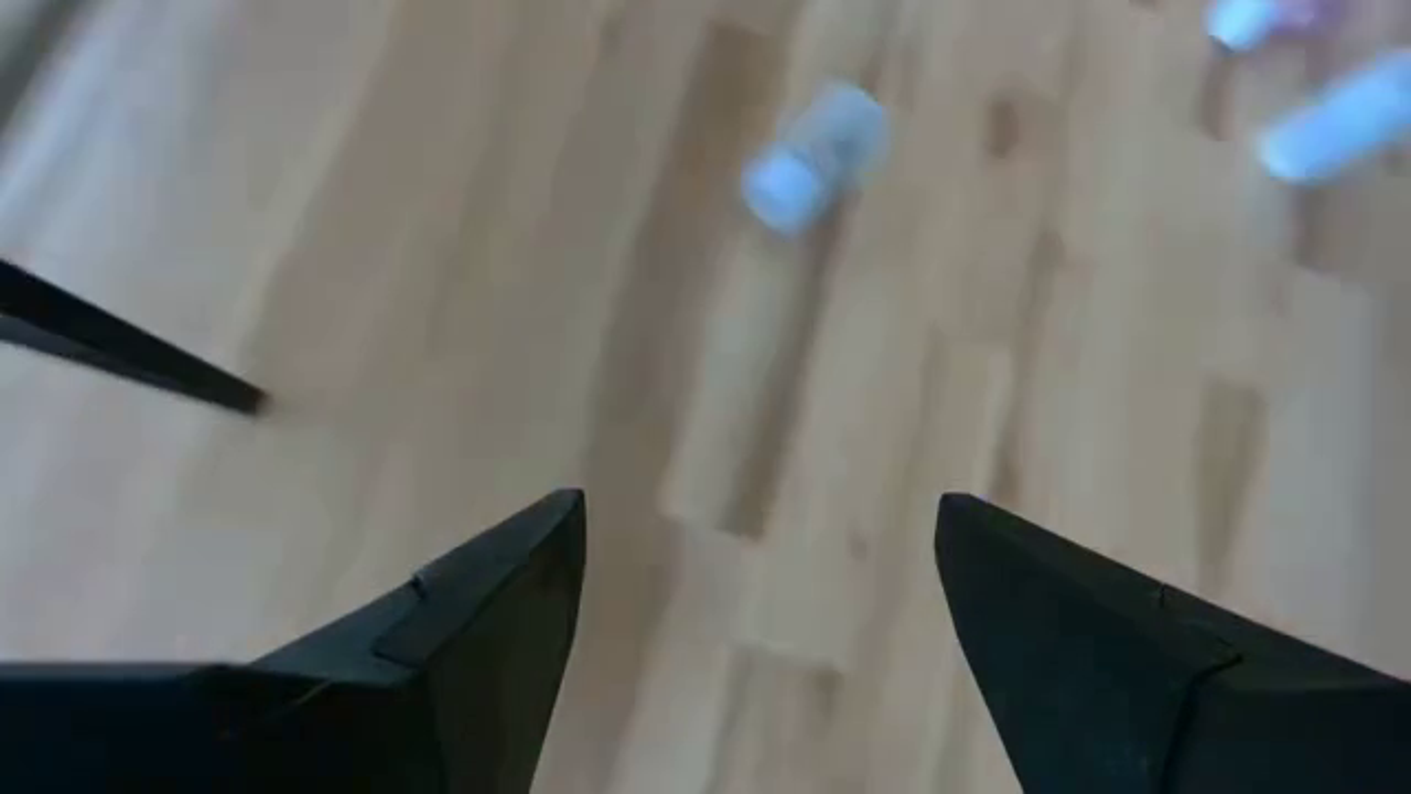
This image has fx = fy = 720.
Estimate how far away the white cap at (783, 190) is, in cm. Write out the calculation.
Actual size ≈ 3.5 cm
Edge pixels: (754, 161), (813, 220)
Size in the image = sqrt((813 - 754)^2 + (220 - 161)^2) = 83 px
Depth = focal length * actual size / size in the image = 720 * 3.5 / 83 = 30.4 cm
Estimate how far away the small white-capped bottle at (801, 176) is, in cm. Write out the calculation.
Actual size ≈ 6.9 cm
Edge pixels: (761, 218), (874, 101)
Size in the image = sqrt((874 - 761)^2 + (218 - 101)^2) = 163 px
Depth = focal length * actual size / size in the image = 720 * 6.9 / 163 = 30.5 cm
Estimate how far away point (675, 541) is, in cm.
28.6
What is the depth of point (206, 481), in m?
0.268
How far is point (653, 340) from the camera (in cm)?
30.2
